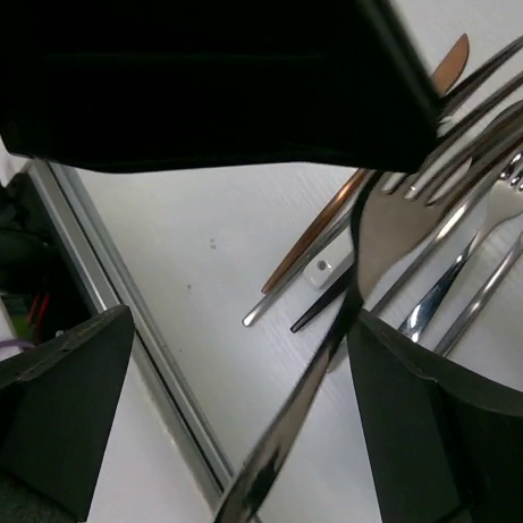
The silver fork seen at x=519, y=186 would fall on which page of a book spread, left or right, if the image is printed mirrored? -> left
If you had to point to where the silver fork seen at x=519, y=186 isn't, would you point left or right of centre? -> left
